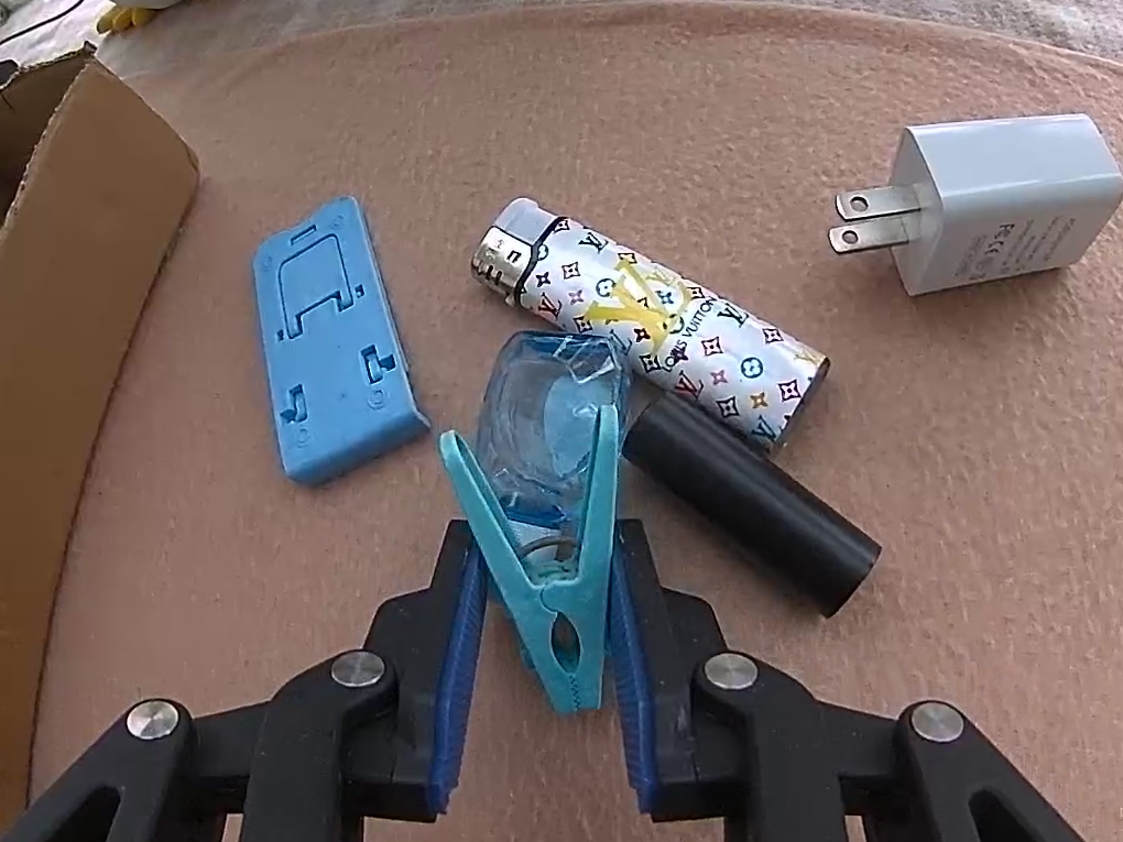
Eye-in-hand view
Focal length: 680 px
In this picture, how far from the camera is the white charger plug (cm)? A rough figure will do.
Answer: 10
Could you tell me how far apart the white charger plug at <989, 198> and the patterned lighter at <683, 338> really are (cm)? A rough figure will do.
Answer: 7
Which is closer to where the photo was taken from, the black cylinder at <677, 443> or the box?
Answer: black cylinder
